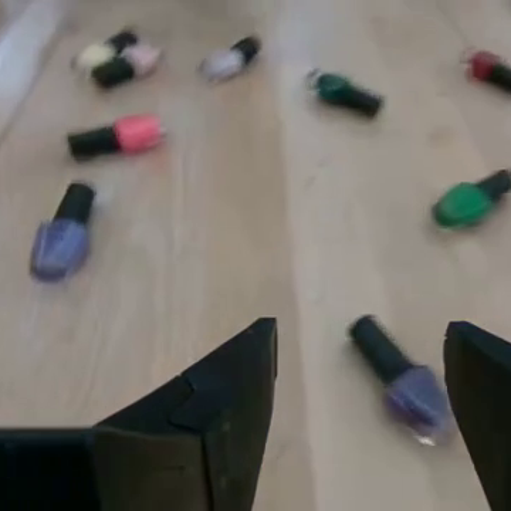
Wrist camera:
width of the purple nail polish bottle @ [60, 253]: 1.0 inches
est. distance the dark cap @ [75, 205] to the purple nail polish bottle @ [60, 253]: 1.4 inches
the dark cap @ [75, 205] distance from lens: 9.9 inches
